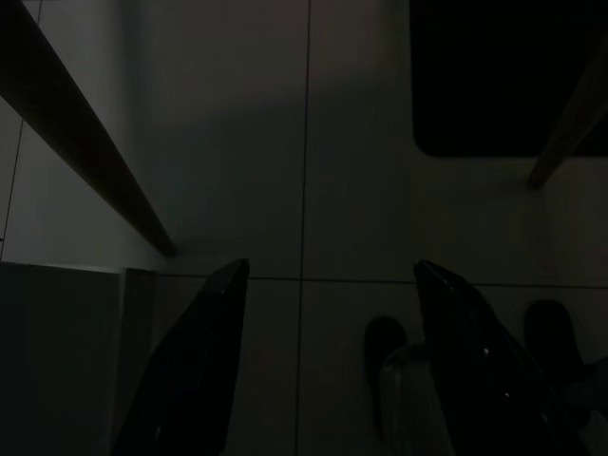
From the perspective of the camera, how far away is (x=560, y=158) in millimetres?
592

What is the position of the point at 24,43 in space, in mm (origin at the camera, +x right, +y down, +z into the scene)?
(-202, -135, 271)

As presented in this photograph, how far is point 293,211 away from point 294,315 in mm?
199

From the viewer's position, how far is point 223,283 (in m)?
0.092

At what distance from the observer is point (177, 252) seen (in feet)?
2.457

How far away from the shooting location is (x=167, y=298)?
0.737m

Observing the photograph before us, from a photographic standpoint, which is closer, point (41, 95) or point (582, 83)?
point (41, 95)

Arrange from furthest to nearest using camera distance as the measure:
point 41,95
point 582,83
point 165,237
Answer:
point 165,237 > point 582,83 > point 41,95

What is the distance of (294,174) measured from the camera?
761mm

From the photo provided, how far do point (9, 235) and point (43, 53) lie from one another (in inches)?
26.35

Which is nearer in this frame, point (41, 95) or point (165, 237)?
point (41, 95)

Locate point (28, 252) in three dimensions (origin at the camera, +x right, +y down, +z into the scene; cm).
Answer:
(-57.5, 4.7, 78.2)

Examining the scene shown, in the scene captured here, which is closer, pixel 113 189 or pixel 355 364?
pixel 113 189

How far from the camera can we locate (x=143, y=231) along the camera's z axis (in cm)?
60.1

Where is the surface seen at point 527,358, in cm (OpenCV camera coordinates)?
(4.4, 2.6, 7.5)

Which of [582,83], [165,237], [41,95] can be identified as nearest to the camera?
[41,95]

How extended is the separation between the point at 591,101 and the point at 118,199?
0.596 m

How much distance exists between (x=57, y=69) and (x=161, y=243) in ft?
1.272

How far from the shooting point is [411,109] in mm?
773

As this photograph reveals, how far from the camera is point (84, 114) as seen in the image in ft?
1.178

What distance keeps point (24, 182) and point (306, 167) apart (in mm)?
609

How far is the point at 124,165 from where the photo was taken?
467 mm

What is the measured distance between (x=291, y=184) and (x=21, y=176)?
0.588 metres
